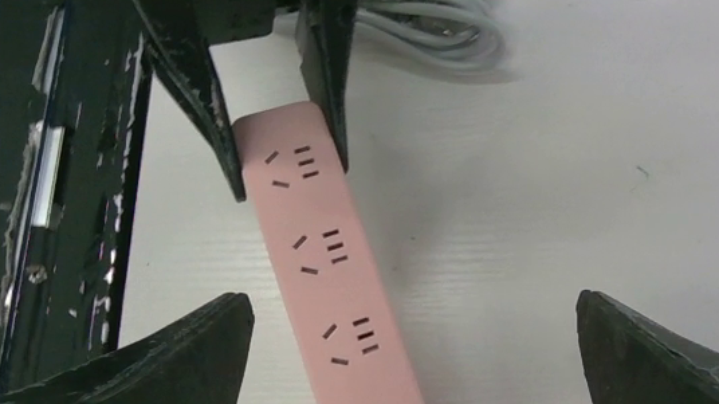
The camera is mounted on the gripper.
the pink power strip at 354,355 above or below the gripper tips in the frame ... below
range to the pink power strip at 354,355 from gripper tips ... 10.5 centimeters
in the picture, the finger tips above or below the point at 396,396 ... above
